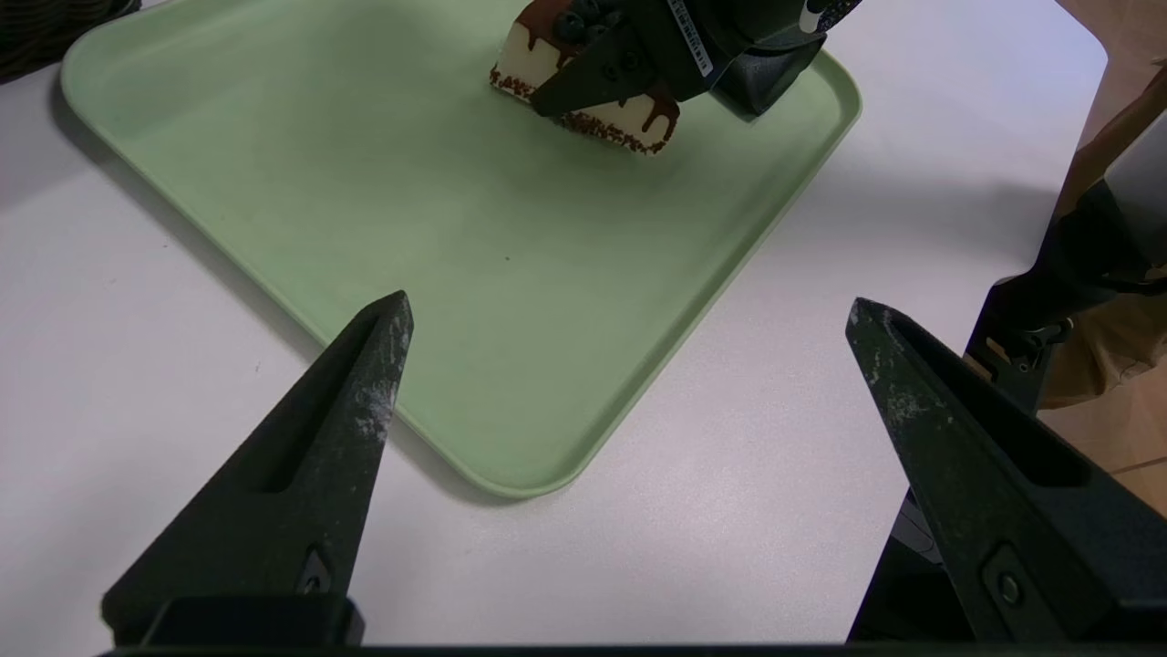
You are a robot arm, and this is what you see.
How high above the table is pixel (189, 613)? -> 163 mm
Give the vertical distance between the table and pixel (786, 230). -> 0 mm
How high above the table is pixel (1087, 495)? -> 187 mm
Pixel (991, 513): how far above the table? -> 178 mm
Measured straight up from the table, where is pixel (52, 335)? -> 0 mm
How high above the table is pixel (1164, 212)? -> 46 mm
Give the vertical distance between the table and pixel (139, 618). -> 160 mm
